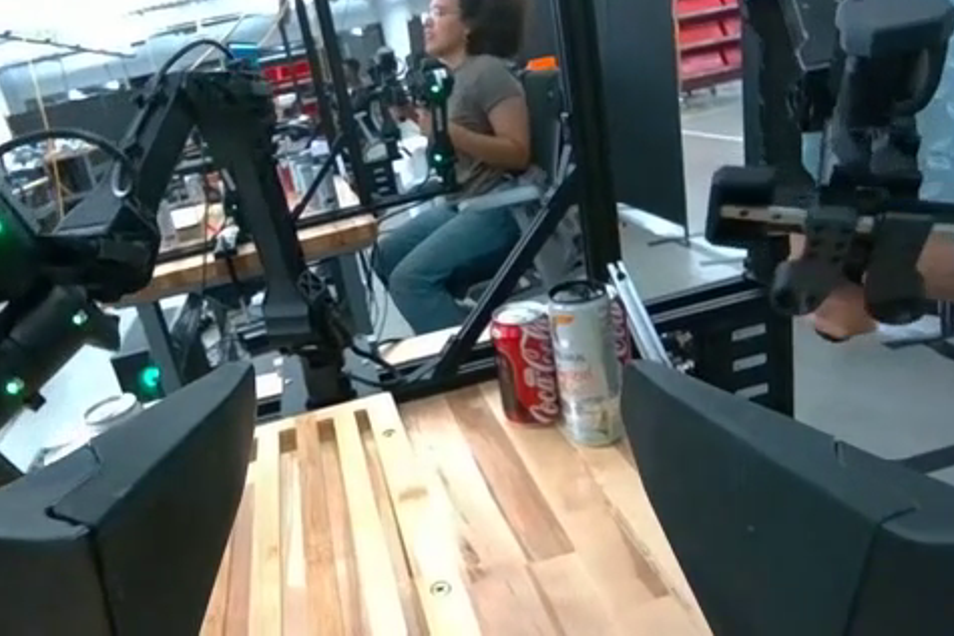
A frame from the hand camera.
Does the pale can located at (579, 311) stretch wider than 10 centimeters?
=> no
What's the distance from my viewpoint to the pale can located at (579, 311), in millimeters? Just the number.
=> 601
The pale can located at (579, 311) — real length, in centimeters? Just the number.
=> 16.4
